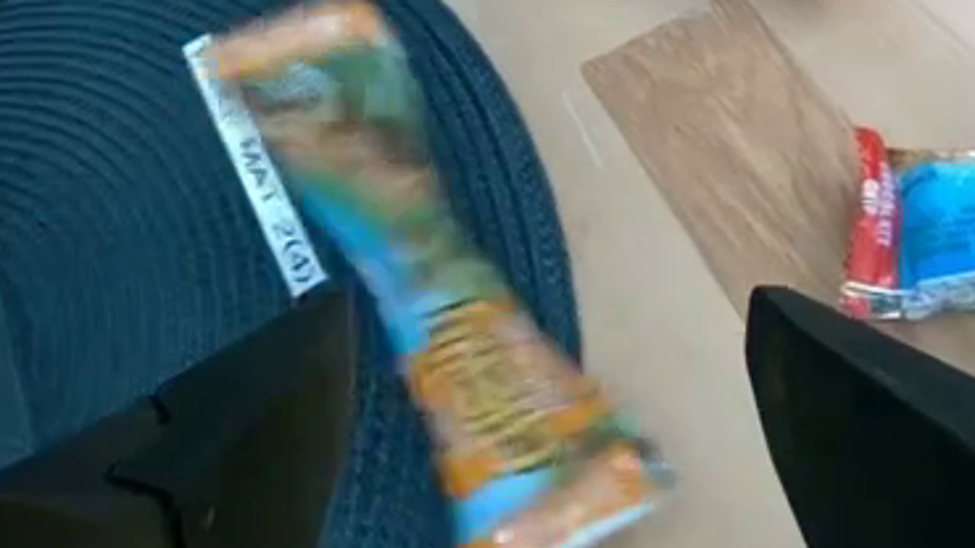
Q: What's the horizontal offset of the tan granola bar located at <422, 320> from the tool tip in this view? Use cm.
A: 2.2 cm left, roughly.
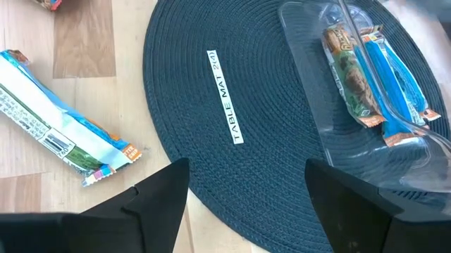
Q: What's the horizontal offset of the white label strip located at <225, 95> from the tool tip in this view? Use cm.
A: 1.0 cm left, roughly.
